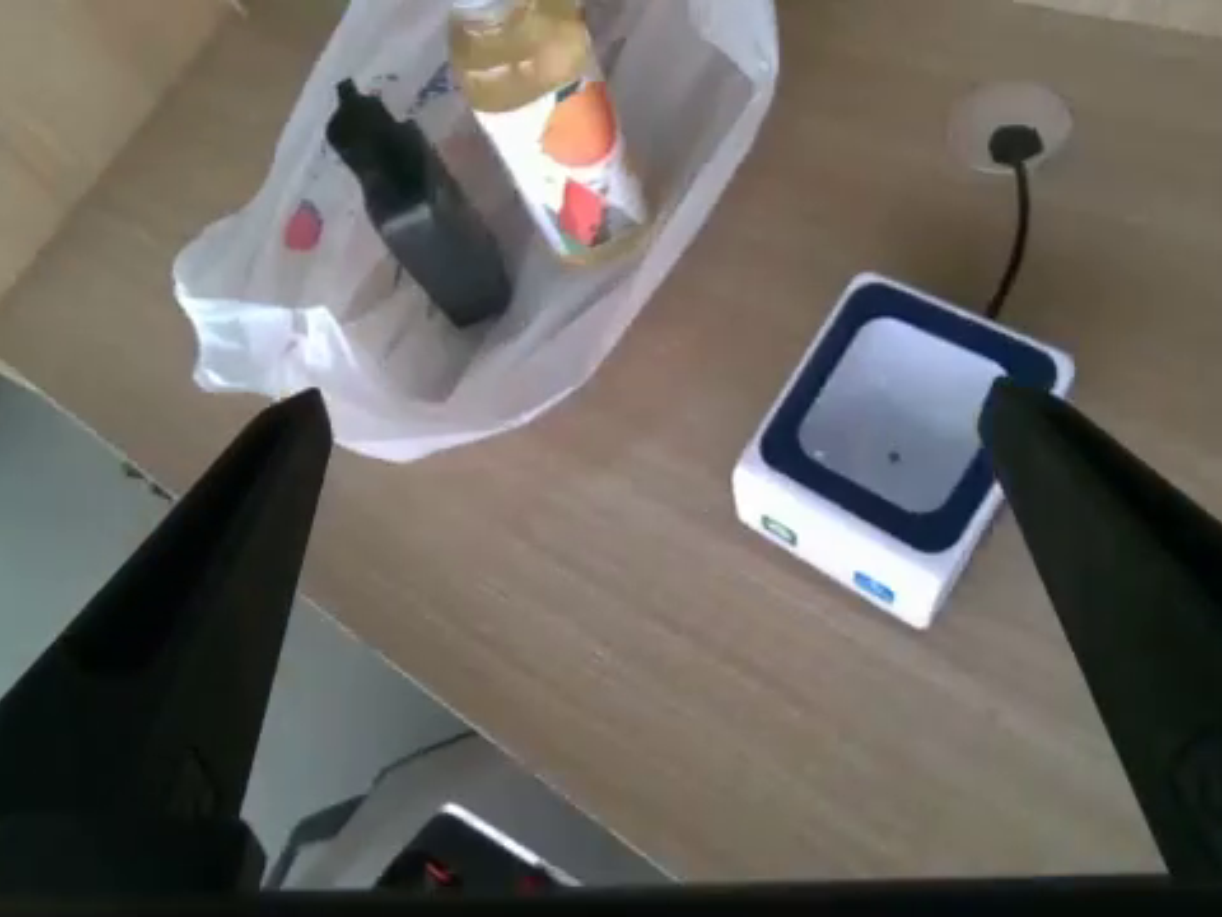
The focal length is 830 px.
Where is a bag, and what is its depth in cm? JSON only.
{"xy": [311, 314], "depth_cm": 36.1}
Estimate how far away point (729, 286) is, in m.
0.435
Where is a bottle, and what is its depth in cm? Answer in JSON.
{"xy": [525, 67], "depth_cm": 35.0}
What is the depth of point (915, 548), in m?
0.304
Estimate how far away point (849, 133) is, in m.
0.452
